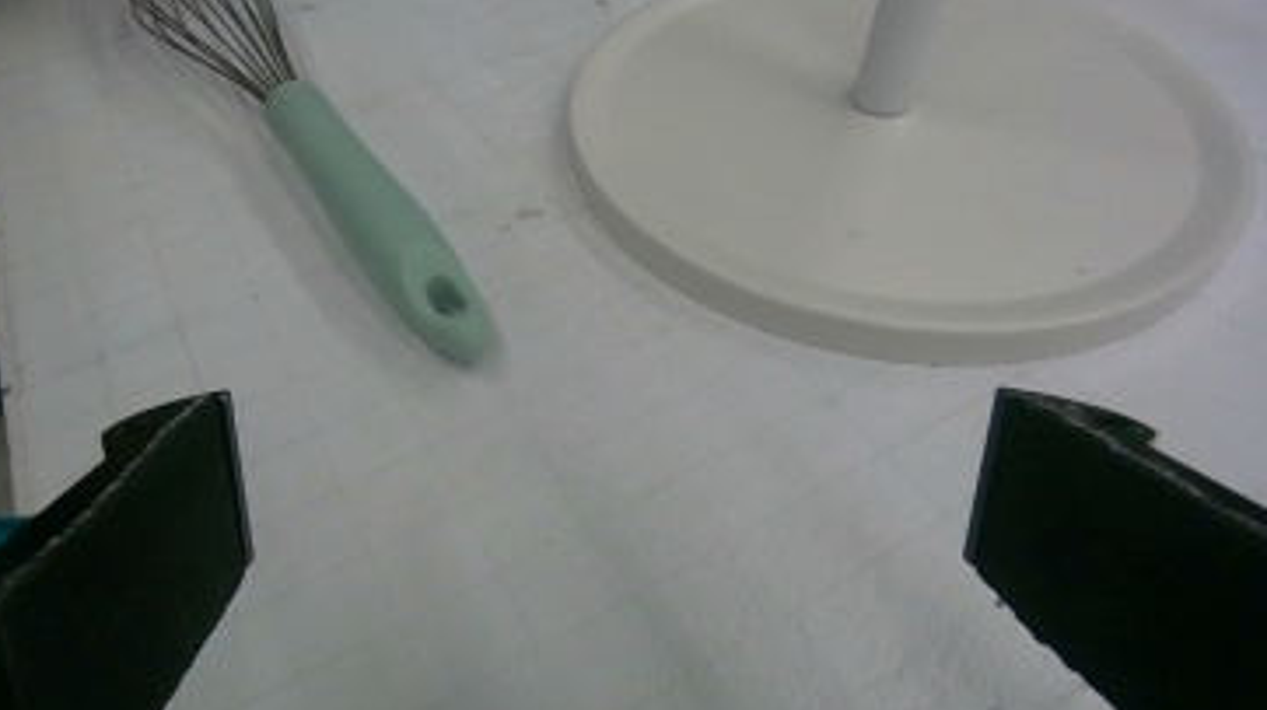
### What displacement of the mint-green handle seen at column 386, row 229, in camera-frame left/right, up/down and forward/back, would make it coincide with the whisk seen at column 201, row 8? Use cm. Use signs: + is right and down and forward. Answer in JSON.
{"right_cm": -11.3, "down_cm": -13.4, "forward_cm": 14.2}

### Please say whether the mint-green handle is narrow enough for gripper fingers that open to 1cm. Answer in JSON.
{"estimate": false}

